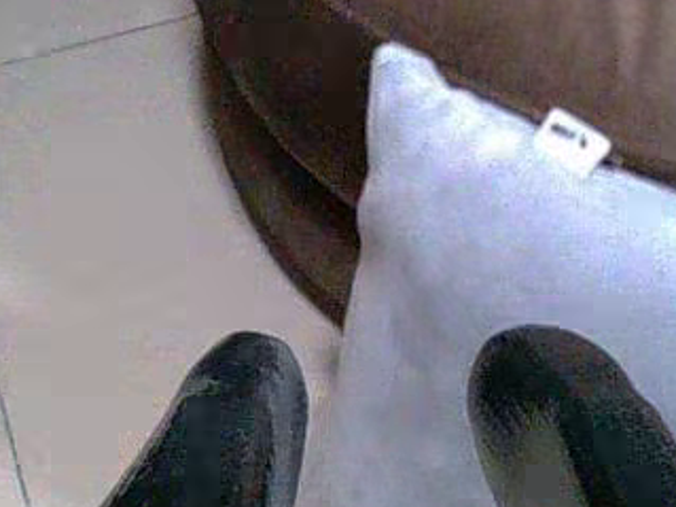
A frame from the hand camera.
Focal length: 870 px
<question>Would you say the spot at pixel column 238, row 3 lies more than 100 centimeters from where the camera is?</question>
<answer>no</answer>
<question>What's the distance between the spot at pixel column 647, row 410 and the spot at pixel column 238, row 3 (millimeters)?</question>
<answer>524 millimeters</answer>
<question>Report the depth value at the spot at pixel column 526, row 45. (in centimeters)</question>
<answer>43.4 centimeters</answer>
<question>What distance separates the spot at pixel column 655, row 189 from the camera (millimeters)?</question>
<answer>370 millimeters</answer>
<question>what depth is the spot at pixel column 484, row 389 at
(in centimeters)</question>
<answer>9.8 centimeters</answer>
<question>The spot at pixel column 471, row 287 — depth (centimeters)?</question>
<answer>36.4 centimeters</answer>
